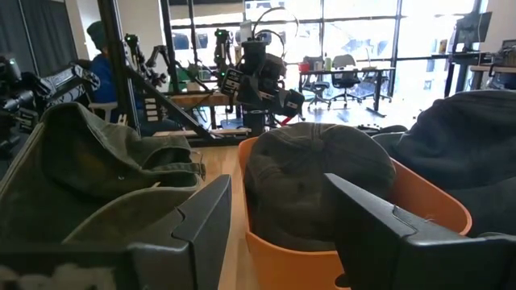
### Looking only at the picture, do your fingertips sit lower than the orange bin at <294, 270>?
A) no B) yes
A

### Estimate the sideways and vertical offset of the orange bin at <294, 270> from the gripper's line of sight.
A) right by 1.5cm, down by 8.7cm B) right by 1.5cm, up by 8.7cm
A

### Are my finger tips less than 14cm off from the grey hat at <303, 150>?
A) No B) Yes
A

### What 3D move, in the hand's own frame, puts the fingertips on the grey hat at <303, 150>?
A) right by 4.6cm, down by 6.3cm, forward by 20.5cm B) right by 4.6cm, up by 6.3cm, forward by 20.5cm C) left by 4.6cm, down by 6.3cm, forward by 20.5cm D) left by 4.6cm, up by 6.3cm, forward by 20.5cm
A

